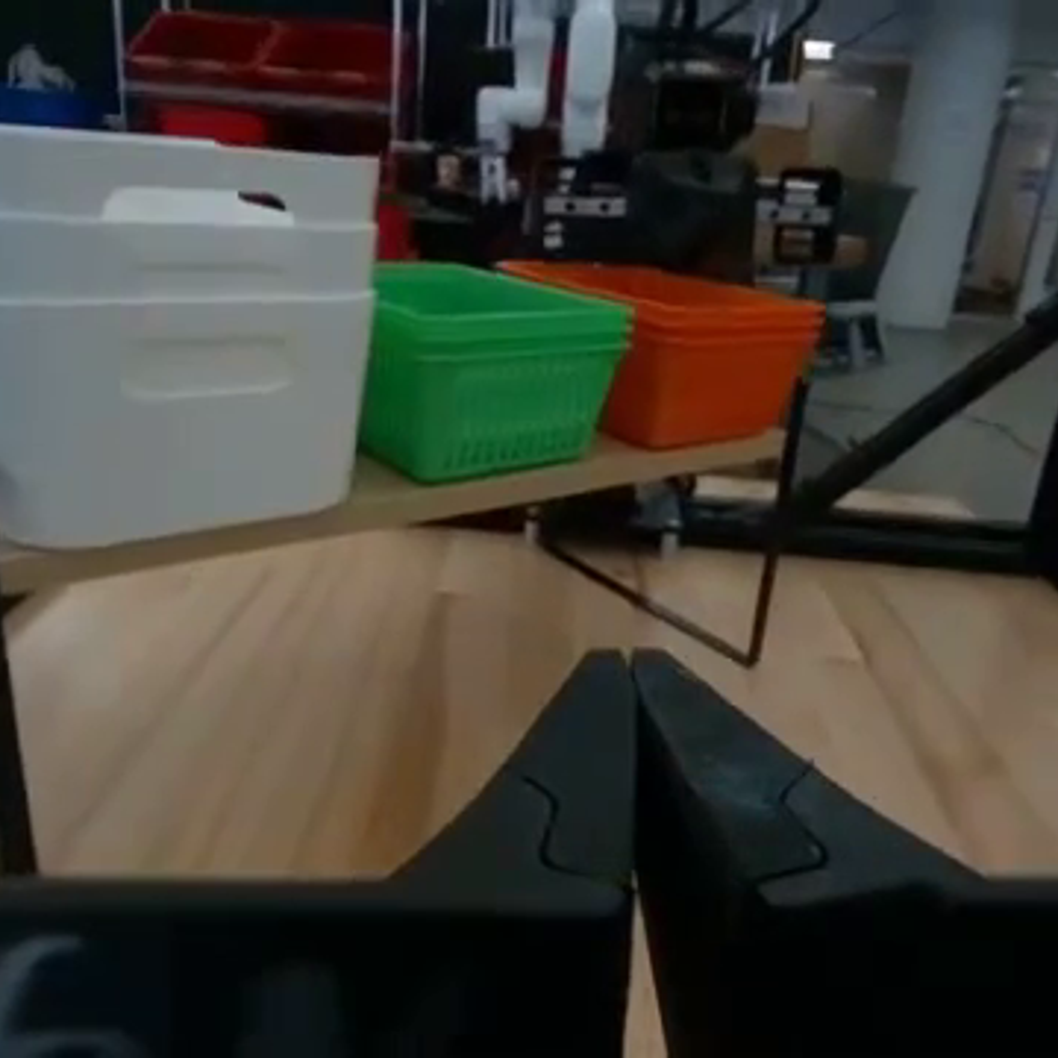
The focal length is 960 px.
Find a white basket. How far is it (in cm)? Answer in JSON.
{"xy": [154, 412], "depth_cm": 31.6}
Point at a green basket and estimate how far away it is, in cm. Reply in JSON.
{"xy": [480, 407], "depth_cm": 39.9}
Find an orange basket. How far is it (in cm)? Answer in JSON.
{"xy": [724, 342], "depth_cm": 45.8}
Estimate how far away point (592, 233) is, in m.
0.554
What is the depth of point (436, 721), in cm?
49.8
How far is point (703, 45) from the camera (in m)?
0.597
